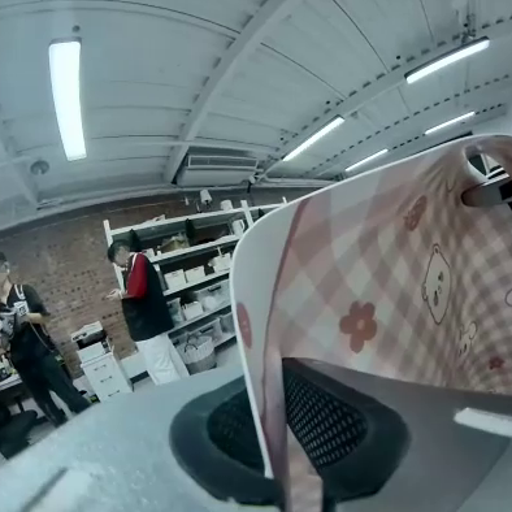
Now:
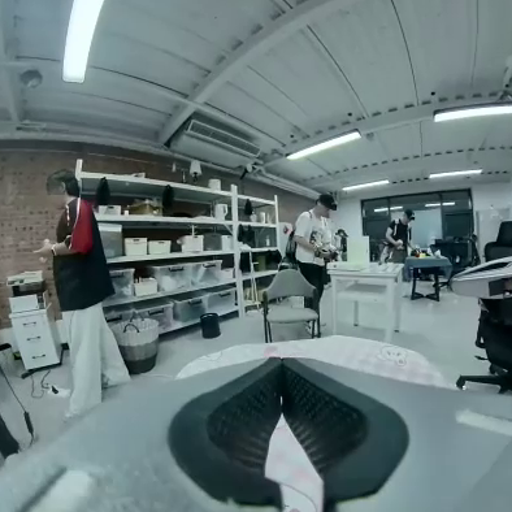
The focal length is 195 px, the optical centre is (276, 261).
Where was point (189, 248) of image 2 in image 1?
[220, 268]
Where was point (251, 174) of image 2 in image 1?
[256, 184]
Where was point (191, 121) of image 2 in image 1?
[189, 157]
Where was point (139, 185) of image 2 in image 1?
[163, 226]
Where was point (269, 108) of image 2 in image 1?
[253, 122]
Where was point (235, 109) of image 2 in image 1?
[224, 133]
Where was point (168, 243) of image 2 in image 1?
[201, 268]
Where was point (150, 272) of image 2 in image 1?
[192, 297]
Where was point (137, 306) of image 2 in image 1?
[189, 328]
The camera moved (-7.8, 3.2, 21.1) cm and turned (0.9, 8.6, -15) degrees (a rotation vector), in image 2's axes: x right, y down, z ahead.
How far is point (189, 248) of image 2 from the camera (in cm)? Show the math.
Same point in image 1: (220, 268)
Lens distortion: small
Corrected for the turn = (220, 268) rotated by (-0.9, -8.6, 15) degrees = (187, 252)
Shift in y = 252 - 248 = 4 px, too small to triangulate
Depth by eye ≈ 230.1 cm
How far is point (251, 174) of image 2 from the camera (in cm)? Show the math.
Same point in image 1: (256, 184)
Lens distortion: small
Corrected for the turn = (256, 184) rotated by (-0.9, -8.6, 15) degrees = (247, 180)
Shift in y = 180 - 174 = 6 px, too small to triangulate
Depth by eye ≈ 368.0 cm
